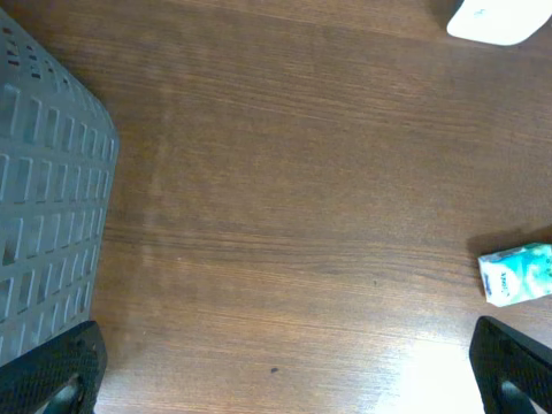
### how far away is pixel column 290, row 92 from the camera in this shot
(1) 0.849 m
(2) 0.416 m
(2) 0.416 m

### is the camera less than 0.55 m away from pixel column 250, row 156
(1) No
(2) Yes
(2) Yes

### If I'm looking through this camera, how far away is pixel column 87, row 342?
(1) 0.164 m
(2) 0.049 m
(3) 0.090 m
(3) 0.090 m

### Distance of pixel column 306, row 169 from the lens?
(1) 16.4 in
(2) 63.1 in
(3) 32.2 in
(1) 16.4 in

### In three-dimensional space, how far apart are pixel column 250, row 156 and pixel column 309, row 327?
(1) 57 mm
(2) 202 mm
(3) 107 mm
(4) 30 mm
(2) 202 mm

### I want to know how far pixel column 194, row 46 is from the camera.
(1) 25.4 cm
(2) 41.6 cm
(2) 41.6 cm

